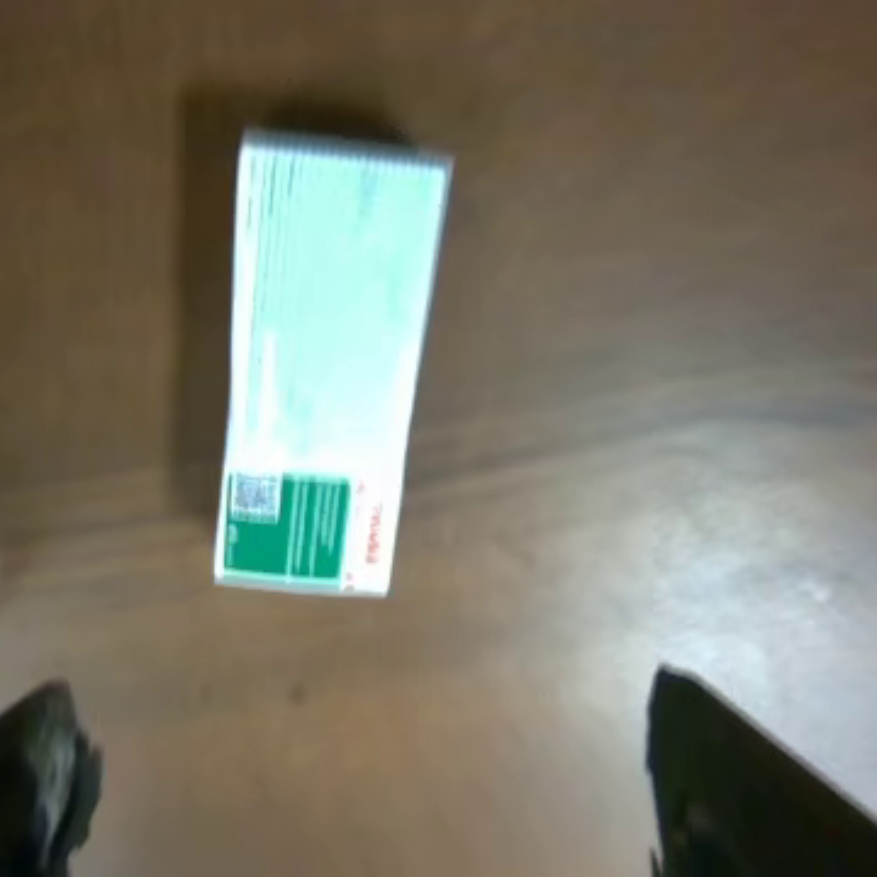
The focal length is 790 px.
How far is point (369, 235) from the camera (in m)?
0.200
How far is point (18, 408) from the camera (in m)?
0.239
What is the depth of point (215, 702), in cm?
27.7
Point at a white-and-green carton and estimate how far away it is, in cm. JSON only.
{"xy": [344, 198], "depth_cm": 19.7}
